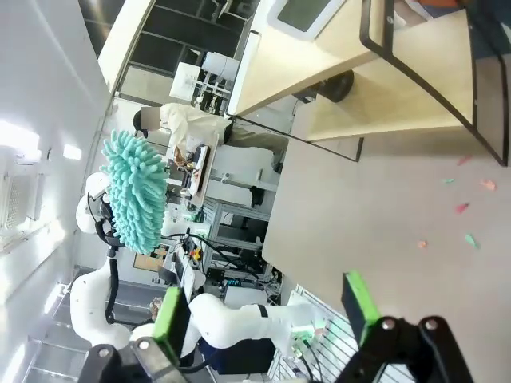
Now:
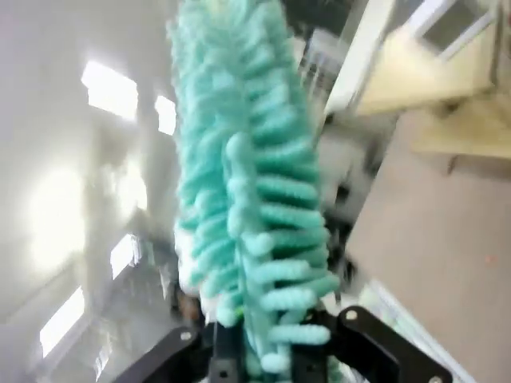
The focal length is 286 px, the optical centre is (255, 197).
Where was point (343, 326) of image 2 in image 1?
on the gripper
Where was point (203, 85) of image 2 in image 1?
moved
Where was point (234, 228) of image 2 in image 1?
moved
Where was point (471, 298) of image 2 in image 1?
[409, 291]
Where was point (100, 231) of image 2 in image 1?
[22, 272]
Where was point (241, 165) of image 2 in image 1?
moved
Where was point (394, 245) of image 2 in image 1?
[311, 243]
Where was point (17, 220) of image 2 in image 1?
out of view
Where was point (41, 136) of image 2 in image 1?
out of view
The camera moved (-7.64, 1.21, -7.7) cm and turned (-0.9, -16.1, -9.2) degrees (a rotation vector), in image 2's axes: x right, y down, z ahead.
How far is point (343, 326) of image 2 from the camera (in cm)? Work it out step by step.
Match in image 1: it moves with the camera, so can't triangulate
Depth by eye ≈ 9.6 cm
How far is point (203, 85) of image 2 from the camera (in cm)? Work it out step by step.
Match in image 1: it moved, so can't triangulate
Depth by eye ≈ 11.5 cm
